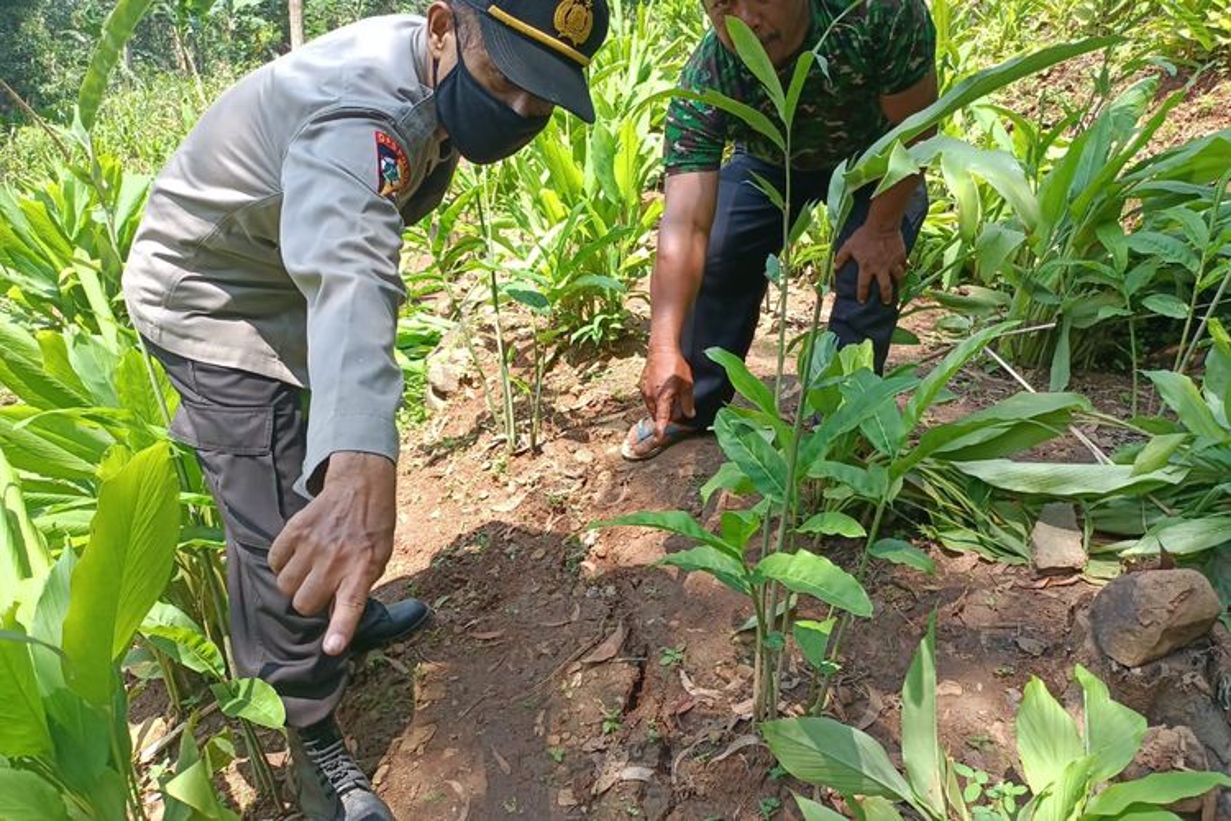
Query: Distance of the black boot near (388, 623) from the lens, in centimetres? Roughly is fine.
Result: 206 centimetres
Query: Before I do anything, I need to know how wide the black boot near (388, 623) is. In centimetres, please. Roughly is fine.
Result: 9 centimetres
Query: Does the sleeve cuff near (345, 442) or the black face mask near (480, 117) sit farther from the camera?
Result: the black face mask
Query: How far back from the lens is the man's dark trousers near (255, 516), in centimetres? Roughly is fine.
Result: 168 centimetres
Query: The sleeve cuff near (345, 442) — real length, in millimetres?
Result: 132 millimetres
